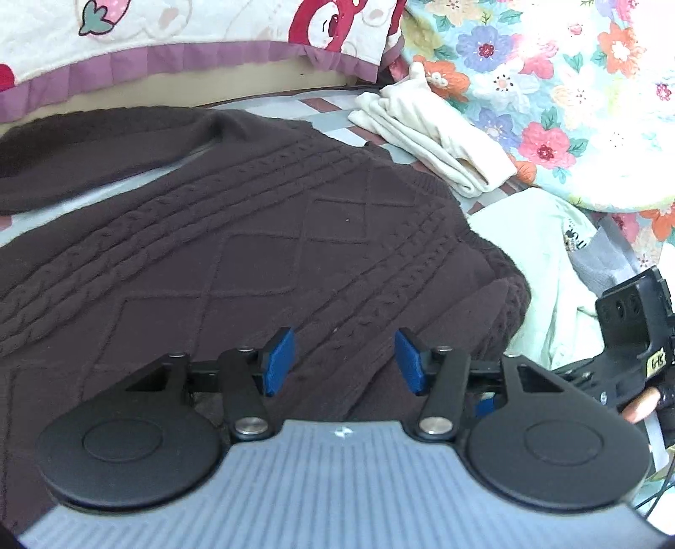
As far as I can tell, the point at 484,37 is 59cm from the camera.
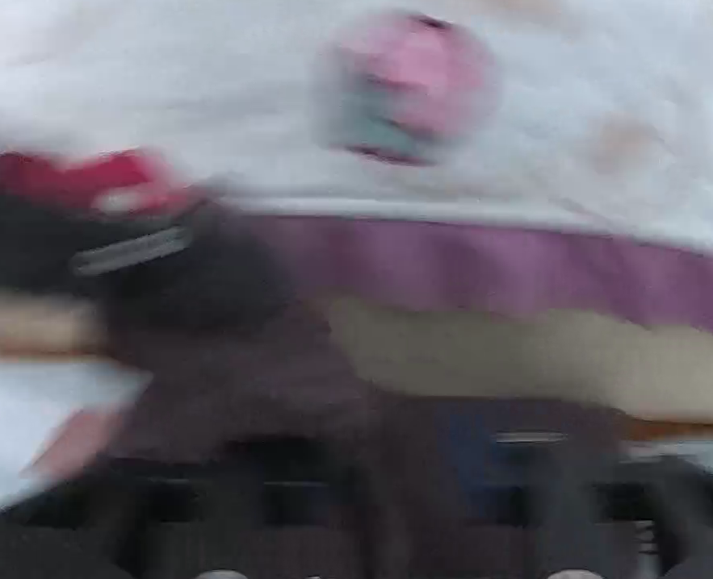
As far as I can tell, the point at 376,149 is 26cm from the camera.
